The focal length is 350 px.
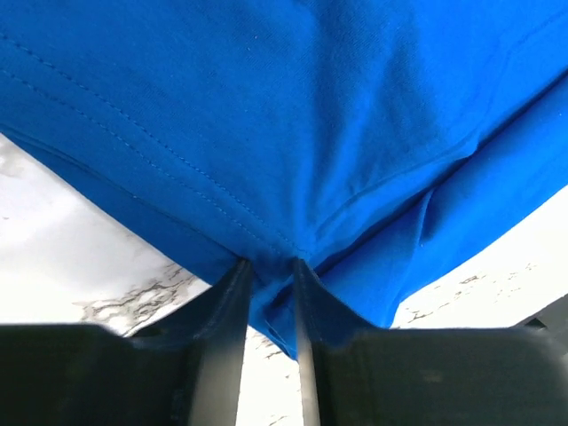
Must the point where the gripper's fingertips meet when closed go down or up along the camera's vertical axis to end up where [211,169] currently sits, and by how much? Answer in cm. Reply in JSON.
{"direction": "up", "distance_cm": 3.5}

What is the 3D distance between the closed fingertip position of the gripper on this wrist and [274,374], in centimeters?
9.8

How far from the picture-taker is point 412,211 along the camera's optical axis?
0.159 meters

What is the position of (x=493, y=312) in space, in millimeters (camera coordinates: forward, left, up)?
(266, -160, -74)

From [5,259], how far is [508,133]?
0.672 feet

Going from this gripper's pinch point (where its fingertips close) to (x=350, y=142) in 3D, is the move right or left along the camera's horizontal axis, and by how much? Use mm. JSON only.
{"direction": "right", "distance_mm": 30}

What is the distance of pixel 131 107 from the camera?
4.08 inches

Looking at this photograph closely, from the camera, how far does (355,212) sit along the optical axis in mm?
148

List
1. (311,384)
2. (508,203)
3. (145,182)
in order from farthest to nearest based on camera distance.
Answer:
(508,203) > (145,182) > (311,384)

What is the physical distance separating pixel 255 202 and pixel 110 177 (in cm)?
4.9

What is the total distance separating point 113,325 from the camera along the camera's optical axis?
5.77 inches

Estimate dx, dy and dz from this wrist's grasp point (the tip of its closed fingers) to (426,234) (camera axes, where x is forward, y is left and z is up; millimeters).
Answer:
(11, -71, 11)

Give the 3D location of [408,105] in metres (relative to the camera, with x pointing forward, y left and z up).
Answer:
(0.127, -0.045, 0.041)

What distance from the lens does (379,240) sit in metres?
0.160

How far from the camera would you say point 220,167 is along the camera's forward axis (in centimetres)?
12.1

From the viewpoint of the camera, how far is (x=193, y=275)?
0.483ft

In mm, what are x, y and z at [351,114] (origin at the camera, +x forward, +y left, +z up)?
(122, -23, 36)

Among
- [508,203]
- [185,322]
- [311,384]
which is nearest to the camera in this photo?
[311,384]

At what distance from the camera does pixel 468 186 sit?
0.513ft

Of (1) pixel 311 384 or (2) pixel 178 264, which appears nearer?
(1) pixel 311 384

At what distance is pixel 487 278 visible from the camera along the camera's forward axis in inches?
9.18

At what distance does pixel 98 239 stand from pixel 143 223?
0.017m

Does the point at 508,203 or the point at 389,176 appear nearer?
the point at 389,176

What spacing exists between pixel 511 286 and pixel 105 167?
27.2 centimetres

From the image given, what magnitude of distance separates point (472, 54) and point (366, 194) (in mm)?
65
